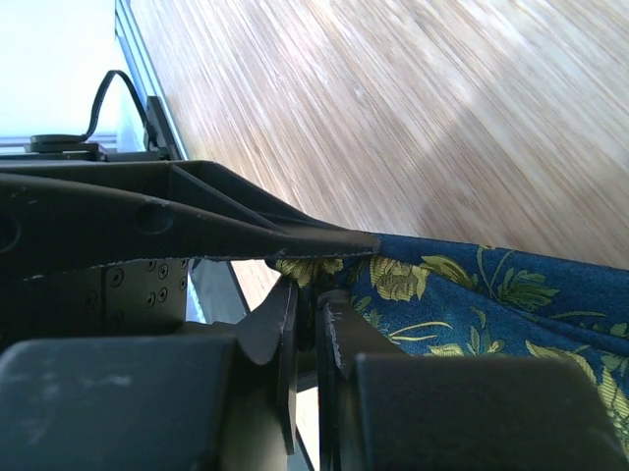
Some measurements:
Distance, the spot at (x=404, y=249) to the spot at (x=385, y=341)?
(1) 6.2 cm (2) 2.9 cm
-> (1) 6.2 cm
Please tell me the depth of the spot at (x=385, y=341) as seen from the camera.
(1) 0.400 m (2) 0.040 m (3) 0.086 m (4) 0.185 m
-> (3) 0.086 m
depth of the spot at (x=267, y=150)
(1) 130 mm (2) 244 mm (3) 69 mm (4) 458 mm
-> (2) 244 mm
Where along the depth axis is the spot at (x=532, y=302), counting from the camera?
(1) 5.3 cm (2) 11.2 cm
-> (2) 11.2 cm
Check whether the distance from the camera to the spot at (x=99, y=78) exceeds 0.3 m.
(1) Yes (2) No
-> (1) Yes
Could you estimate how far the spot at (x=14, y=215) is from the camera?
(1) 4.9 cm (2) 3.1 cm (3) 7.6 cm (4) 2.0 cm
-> (3) 7.6 cm
